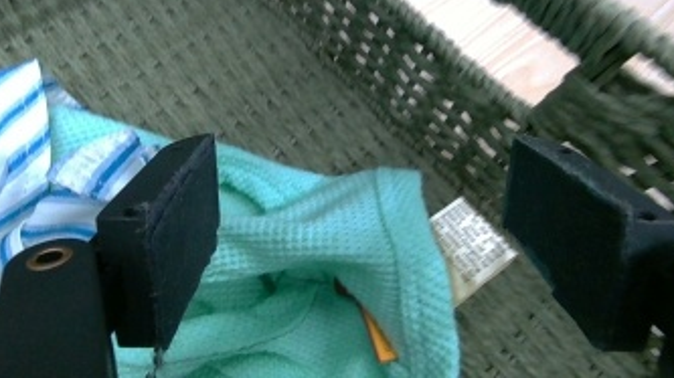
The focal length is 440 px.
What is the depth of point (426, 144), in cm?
20.0
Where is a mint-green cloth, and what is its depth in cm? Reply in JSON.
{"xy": [300, 277], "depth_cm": 16.8}
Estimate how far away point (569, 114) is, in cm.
12.4
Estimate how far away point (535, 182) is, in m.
0.088
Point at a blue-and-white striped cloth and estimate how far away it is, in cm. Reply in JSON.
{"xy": [11, 166], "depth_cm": 14.7}
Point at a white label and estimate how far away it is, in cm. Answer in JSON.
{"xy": [472, 247], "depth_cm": 18.7}
